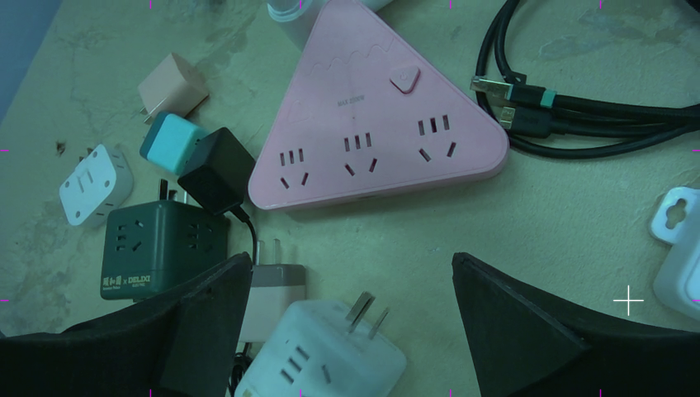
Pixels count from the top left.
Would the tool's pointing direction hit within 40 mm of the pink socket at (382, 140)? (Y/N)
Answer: Y
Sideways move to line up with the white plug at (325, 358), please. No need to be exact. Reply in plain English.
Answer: The arm's lateral step to align the jaws with the white plug at (325, 358) is 13 mm left.
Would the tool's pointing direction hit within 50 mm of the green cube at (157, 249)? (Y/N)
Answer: N
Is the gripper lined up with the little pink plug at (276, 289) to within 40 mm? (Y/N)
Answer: N
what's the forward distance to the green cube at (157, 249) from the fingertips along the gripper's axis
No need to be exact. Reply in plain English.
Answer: Projected onto the approach axis, the distance from the fingertips to the green cube at (157, 249) comes to 40 mm.
